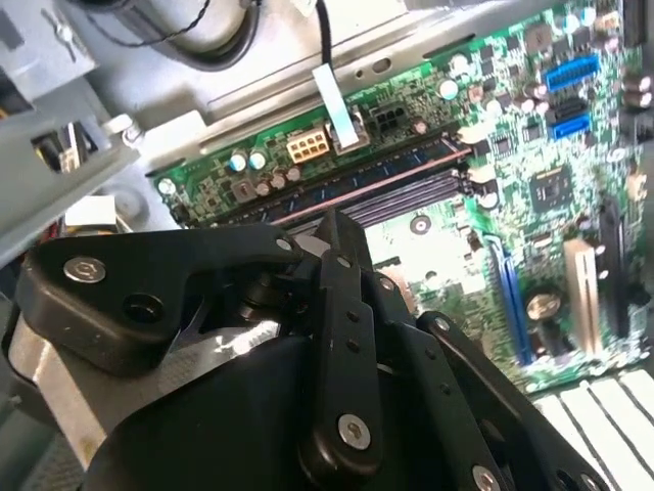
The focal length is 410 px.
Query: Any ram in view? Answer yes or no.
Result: Yes.
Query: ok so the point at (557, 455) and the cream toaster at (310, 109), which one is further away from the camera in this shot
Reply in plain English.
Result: I can't spot any cream toaster.
